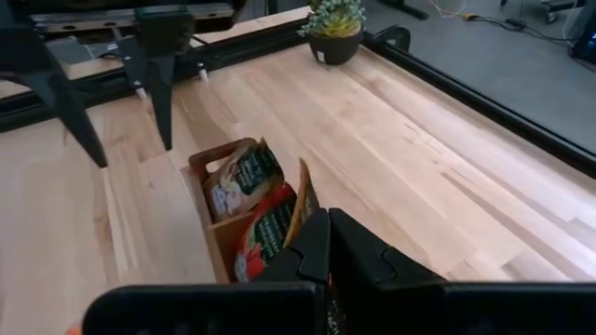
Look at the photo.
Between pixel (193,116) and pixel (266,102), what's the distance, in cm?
11.4cm

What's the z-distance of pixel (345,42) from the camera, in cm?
51.2cm

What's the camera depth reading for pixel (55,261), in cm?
29.8cm

